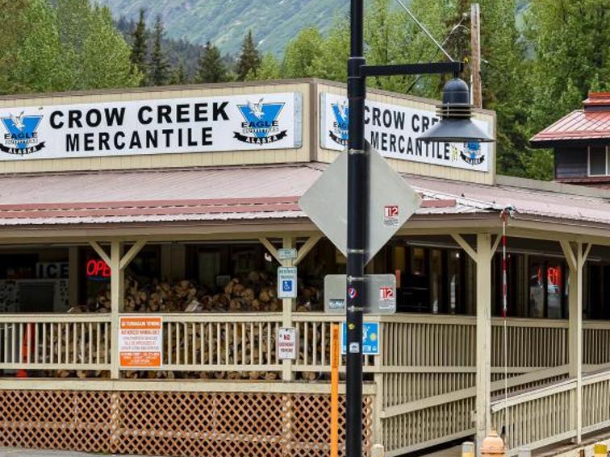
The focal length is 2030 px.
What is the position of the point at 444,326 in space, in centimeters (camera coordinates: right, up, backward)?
(203, -143, -2979)

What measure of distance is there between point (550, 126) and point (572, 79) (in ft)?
26.8

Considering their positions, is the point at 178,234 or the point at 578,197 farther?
the point at 578,197

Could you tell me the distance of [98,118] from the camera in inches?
1308

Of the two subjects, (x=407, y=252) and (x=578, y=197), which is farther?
(x=578, y=197)

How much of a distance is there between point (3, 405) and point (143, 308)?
2.59m

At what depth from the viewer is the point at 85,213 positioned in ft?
96.1

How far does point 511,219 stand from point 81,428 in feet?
25.3

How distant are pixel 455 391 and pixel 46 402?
6136 millimetres

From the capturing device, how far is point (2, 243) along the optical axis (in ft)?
103

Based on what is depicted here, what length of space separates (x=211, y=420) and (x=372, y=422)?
8.96 feet

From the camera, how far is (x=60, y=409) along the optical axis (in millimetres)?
30481

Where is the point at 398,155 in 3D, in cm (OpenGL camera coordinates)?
(149, 117, -3252)

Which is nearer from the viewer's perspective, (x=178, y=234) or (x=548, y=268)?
(x=178, y=234)

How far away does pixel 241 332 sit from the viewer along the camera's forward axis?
29.1m

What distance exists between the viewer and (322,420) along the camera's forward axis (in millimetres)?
28542

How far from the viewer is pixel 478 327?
28.3 meters

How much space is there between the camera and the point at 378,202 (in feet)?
53.7

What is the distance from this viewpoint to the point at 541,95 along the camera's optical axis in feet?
260

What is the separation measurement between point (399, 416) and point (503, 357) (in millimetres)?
3221

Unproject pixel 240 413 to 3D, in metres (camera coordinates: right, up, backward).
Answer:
(-0.92, -2.65, -29.05)
